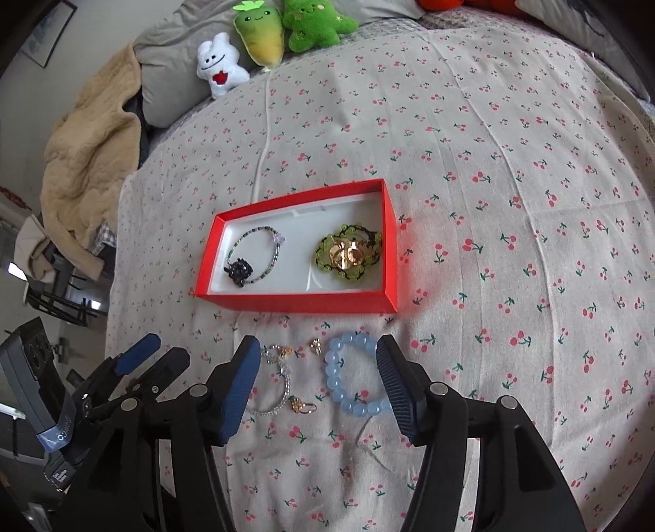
### how far apart the bed @ column 491, row 163 and the red box @ column 301, row 303
8.9 inches

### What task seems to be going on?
Sorting bracelets into a box

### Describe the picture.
Two black gripper arms reach over a floral-patterned bed where bracelets lie beside a red-edged box holding two more, with plush toys near the pillows.

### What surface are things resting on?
A bed with a floral sheet

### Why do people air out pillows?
Airing them out helps remove moisture and stale smells.

